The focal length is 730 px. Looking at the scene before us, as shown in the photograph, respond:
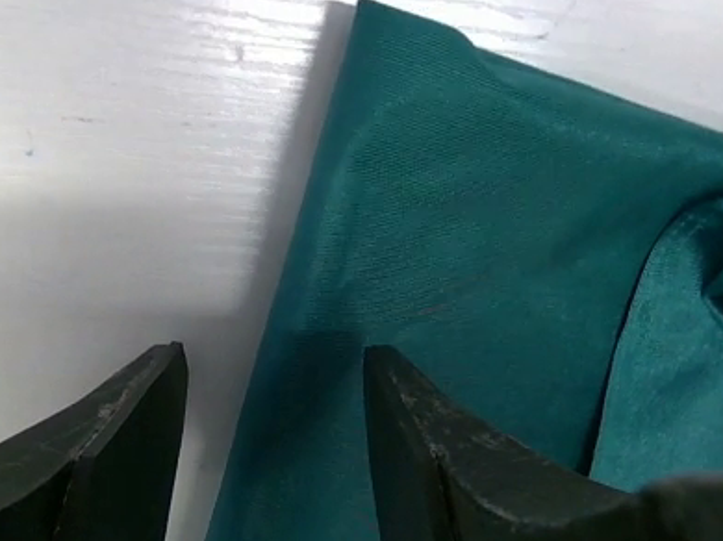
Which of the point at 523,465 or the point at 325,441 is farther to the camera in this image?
the point at 325,441

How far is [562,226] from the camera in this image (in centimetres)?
17.3

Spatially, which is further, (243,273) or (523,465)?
(243,273)

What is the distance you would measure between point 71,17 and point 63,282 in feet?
0.16

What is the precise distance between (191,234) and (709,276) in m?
0.13

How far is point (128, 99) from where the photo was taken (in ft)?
0.43

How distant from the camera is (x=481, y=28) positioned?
155 millimetres

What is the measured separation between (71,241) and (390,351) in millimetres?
64

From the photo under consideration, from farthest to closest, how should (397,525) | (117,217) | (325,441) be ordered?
(325,441) > (117,217) > (397,525)

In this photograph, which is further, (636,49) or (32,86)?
(636,49)

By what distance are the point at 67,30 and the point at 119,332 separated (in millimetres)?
58

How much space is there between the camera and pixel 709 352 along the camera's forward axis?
0.20 metres

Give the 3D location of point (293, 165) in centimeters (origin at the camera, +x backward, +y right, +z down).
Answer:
(-14.8, -1.4, -2.1)

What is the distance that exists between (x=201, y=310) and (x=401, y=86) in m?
0.06

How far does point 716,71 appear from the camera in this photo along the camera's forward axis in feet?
0.60

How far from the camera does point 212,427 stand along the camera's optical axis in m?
0.16

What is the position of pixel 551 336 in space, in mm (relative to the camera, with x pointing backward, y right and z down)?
(-183, 46, 16)

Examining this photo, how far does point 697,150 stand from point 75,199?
141 millimetres

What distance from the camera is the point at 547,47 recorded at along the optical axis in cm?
16.3

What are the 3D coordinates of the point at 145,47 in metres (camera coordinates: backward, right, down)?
(-0.131, -0.040, -0.041)

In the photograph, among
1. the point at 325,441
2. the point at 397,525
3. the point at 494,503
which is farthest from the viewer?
the point at 325,441

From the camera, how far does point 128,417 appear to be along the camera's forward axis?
10.3 centimetres

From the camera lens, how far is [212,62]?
5.36 inches
